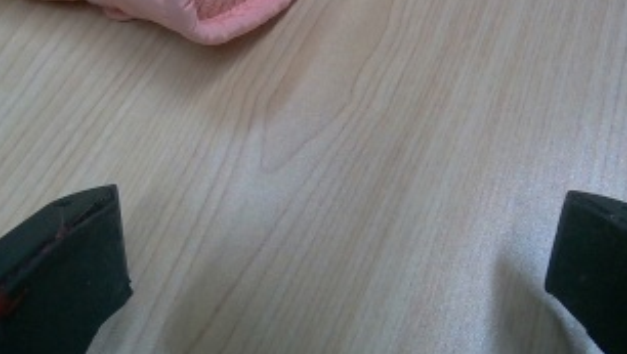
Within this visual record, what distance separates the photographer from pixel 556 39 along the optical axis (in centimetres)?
13.6

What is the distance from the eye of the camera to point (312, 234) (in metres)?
0.113

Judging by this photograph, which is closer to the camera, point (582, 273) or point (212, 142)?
point (582, 273)

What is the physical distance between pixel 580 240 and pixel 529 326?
28 millimetres

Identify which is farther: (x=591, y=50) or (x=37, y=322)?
(x=591, y=50)

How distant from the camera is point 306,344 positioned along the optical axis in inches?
3.93

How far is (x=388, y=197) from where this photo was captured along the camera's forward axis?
116 mm

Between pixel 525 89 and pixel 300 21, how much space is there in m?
0.073

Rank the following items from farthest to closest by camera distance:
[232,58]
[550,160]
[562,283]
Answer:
[232,58], [550,160], [562,283]

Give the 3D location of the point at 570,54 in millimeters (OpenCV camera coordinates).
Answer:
(75, -36, 133)

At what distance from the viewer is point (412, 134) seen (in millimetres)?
124

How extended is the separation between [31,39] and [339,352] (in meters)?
0.153

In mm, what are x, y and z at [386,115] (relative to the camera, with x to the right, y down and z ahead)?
(21, -17, 128)

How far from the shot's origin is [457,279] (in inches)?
4.10

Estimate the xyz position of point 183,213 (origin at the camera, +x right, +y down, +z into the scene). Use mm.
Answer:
(-35, 10, 119)

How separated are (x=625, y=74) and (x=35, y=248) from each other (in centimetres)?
14.8

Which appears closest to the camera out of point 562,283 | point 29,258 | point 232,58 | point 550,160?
point 29,258

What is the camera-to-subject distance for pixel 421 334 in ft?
0.324

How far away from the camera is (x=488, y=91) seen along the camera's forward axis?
5.09 inches

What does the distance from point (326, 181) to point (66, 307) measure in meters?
0.070

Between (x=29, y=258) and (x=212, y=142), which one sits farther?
(x=212, y=142)

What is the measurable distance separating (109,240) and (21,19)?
0.435 feet

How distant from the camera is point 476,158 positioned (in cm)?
11.9
